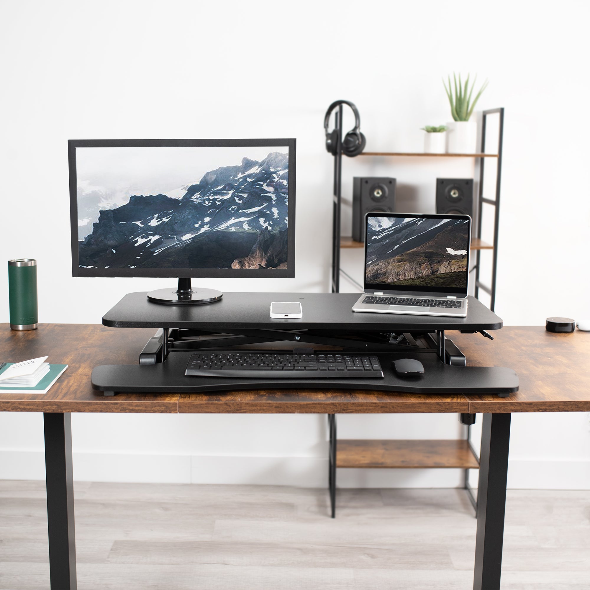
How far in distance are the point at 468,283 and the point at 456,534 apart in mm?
1062

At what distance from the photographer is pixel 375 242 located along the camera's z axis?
6.25ft

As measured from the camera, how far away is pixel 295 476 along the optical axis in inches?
115

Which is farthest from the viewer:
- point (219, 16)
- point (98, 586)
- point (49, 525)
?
point (219, 16)

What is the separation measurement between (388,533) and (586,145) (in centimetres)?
182

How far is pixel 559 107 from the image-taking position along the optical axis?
8.80ft

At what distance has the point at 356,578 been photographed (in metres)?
2.25

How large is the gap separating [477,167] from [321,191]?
682 mm

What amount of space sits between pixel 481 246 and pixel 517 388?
106 centimetres

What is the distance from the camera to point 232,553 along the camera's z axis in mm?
2387

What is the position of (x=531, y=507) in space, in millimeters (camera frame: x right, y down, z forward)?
(1027, 925, 2764)

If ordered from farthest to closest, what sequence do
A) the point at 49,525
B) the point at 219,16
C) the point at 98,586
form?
the point at 219,16
the point at 98,586
the point at 49,525

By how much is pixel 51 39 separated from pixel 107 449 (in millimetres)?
1813

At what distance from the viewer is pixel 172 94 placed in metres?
2.66

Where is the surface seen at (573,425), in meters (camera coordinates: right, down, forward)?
(1.29, 0.61, 2.94)

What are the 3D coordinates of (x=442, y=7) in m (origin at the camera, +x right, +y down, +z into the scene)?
(0.60, -1.18, 2.60)

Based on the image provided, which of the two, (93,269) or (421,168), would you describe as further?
(421,168)

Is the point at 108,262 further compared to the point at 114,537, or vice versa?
the point at 114,537

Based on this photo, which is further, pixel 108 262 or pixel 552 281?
pixel 552 281

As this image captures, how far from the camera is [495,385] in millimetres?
1543

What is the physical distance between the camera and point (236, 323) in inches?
66.1

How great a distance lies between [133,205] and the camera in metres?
1.84

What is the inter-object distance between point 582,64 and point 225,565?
245cm
